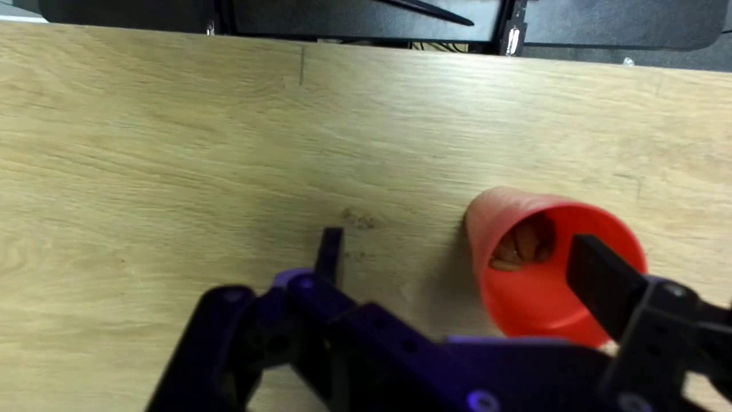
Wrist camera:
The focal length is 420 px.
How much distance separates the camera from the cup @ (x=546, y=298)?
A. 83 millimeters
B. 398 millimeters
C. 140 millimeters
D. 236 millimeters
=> D
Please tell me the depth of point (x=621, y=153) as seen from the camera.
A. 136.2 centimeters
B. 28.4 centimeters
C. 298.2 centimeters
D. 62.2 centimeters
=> B
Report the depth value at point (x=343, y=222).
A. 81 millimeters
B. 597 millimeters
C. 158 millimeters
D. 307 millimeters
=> D
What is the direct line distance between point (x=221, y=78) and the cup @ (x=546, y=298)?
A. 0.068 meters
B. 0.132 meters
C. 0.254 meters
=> C
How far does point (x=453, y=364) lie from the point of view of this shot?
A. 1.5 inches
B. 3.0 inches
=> B
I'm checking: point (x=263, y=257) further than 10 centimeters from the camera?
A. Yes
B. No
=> A
